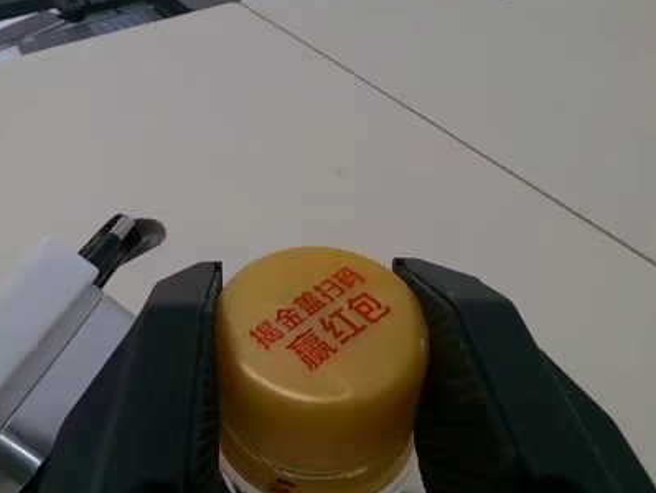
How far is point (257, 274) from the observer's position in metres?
0.090

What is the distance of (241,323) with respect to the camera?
0.269ft

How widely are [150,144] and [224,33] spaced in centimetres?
20.8

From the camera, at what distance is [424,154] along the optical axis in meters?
0.433

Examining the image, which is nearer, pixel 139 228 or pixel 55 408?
pixel 55 408

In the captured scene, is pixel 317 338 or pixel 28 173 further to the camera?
pixel 28 173

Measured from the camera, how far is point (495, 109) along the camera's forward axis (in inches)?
18.82

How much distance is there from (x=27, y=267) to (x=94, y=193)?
296 mm

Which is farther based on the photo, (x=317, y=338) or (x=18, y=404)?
(x=18, y=404)

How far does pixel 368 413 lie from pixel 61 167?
40.0 cm

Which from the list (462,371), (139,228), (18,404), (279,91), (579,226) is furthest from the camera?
(279,91)

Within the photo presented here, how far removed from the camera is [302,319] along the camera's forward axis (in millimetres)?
83

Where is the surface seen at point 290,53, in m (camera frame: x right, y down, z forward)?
(-0.033, -0.169, 0.566)

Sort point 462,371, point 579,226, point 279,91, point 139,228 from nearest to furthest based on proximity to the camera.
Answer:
point 462,371 < point 139,228 < point 579,226 < point 279,91

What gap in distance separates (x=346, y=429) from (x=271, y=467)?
12 millimetres

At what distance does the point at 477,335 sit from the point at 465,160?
1.190ft

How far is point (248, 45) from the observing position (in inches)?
22.91

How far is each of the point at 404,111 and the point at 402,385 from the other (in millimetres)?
418

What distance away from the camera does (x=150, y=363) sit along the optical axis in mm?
68

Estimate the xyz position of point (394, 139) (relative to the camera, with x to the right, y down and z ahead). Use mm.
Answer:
(44, -73, 449)

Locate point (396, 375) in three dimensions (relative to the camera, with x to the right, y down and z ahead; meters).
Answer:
(0.008, 0.015, 0.079)

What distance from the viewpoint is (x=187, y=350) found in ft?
0.232

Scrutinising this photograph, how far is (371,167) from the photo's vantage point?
0.421 meters
